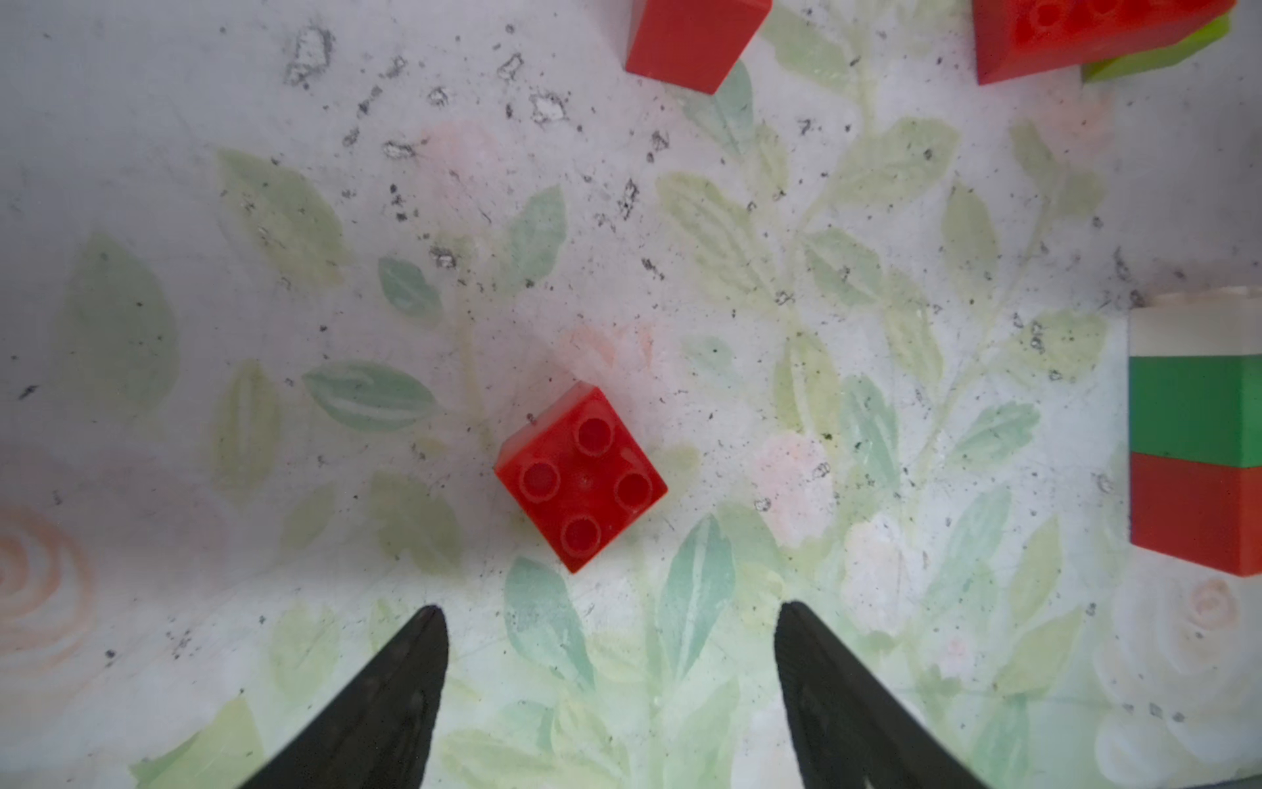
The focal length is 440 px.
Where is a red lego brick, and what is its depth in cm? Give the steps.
Position in the image: (576, 469)
Edge pixels: (528, 514), (630, 435)
Apparent span = √((630 − 528)² + (514 − 435)²) = 129 px
Actual span ≈ 3.0 cm
Distance = focal length × actual span / apparent span = 440 × 3.0 / 129 = 10.2 cm
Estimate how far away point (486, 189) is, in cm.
14.0
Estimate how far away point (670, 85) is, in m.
0.150
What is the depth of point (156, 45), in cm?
12.2
